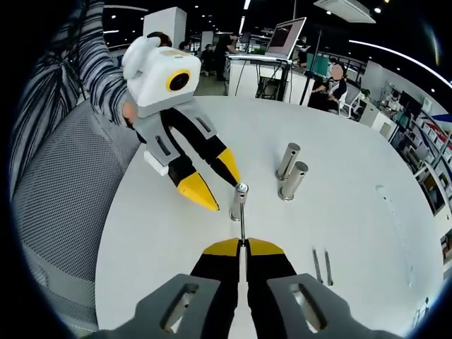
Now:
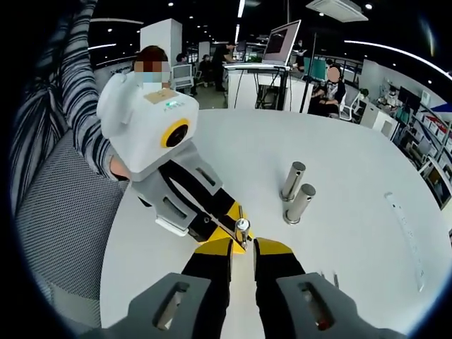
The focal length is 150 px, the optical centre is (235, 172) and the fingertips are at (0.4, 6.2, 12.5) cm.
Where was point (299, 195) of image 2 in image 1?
[293, 172]
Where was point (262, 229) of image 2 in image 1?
[258, 202]
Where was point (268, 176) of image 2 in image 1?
[265, 157]
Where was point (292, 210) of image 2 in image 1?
[286, 187]
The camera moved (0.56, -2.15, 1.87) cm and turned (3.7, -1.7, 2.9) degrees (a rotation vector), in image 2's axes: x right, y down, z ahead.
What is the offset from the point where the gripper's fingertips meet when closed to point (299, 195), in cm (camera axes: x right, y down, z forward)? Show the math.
Same point in image 1: (293, 172)
Lens distortion: too large to triangulate
Depth by eye ~ 16.8 cm
Right of the camera ~ 7.7 cm
Down from the camera ~ 2.8 cm
Offset = (right, down, depth) - fingertips = (7.7, 2.8, 16.8) - (0.4, 6.2, 12.5) = (7.3, -3.4, 4.3) cm
Between the fingers? no
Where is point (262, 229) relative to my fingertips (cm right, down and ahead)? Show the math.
Same point in image 1: (258, 202)
Lens distortion: too large to triangulate
Depth by eye ~ 19.3 cm
Right of the camera ~ 3.7 cm
Down from the camera ~ 7.8 cm
Offset = (right, down, depth) - fingertips = (3.7, 7.8, 19.3) - (0.4, 6.2, 12.5) = (3.3, 1.6, 6.8) cm
Between the fingers? no
